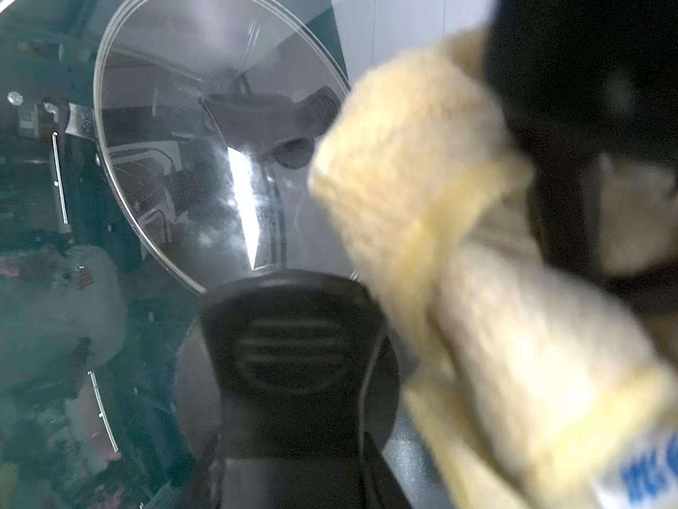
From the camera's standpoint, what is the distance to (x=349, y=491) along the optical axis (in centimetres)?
7.2

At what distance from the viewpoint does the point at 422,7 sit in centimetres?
52.9

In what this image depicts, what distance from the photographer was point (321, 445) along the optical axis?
7.4 centimetres

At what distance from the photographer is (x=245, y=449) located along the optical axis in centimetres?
7.2

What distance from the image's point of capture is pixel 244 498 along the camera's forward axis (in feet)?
0.227

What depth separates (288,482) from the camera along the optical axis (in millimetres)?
71

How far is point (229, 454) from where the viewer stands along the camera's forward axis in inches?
2.83

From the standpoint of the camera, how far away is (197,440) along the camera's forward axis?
0.262ft
